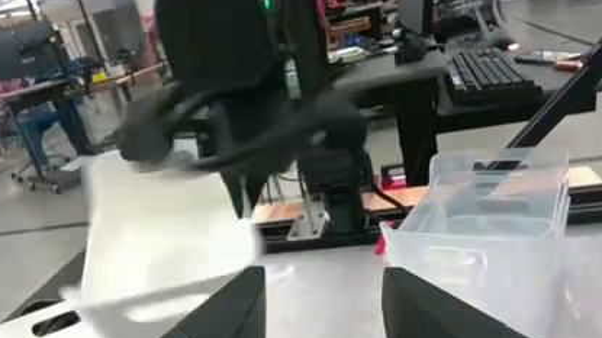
Point [345, 247]: less than 50 cm from camera? Return a boolean.
Answer:
false
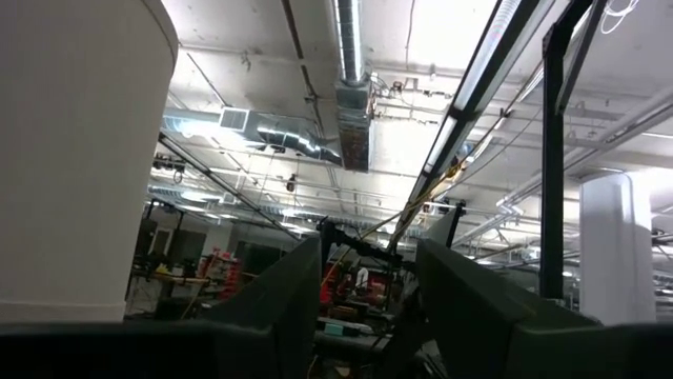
Point [284, 36]: less than 100 cm from camera? Return a boolean.
Answer:
false
